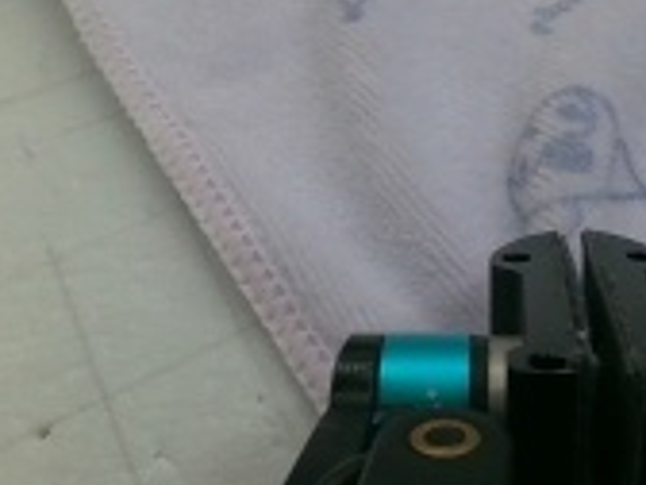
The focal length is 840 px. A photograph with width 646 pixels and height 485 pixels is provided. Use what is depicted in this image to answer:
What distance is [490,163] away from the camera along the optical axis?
113 millimetres

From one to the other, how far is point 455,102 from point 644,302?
51 mm

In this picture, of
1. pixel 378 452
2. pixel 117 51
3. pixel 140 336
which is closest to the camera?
pixel 378 452

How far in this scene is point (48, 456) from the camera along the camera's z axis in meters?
0.11

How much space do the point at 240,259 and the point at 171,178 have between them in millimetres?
25

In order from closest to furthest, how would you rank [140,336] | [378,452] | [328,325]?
[378,452]
[328,325]
[140,336]

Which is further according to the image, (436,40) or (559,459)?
(436,40)

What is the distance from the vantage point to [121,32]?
14.2 cm

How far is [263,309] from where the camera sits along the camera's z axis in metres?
0.11

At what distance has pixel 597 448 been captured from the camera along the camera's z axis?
0.08 metres

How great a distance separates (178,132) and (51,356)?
0.04m

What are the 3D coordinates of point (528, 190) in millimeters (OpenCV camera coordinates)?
(28, -7, 109)

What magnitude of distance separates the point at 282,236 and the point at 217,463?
0.03 meters

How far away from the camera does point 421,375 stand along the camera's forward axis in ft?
0.26

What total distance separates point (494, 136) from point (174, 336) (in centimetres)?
5.2

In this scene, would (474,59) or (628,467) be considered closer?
(628,467)

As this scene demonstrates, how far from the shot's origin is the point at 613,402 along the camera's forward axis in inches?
2.96

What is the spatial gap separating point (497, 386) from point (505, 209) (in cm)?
3.5

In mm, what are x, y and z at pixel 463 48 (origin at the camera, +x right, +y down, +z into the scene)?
(22, -31, 130)

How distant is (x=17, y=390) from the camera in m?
0.12

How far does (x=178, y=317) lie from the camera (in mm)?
121

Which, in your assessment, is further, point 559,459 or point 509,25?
point 509,25

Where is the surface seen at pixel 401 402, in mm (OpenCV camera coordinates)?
(8, 15, 80)
